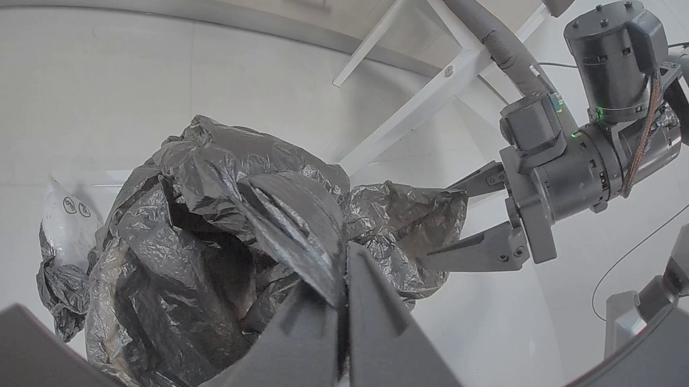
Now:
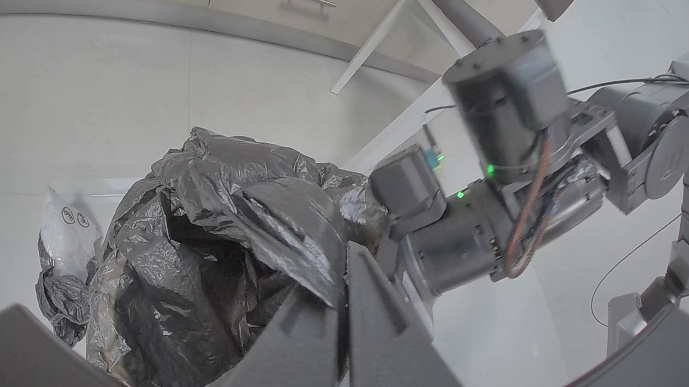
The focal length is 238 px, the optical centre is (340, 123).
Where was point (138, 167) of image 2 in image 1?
[140, 158]
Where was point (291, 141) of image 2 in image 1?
[293, 132]
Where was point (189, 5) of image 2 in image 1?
out of view
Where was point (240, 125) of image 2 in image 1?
[241, 116]
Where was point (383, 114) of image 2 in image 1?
[385, 107]
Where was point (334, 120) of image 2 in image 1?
[336, 112]
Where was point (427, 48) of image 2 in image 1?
[430, 42]
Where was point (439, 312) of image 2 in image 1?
[438, 306]
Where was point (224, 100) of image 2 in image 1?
[226, 91]
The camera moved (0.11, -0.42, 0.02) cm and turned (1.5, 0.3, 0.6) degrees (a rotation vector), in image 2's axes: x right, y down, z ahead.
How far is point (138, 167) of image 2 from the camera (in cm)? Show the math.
Same point in image 1: (140, 158)
Lens distortion: too large to triangulate
Depth ≈ 32.7 cm
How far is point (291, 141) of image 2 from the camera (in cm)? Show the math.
Same point in image 1: (293, 132)
Lens distortion: small
Corrected for the turn = (293, 132) rotated by (-1.5, -0.3, -0.6) degrees = (292, 139)
Parallax in y = 139 − 141 = -2 px, too small to triangulate
Depth ≈ 55.6 cm
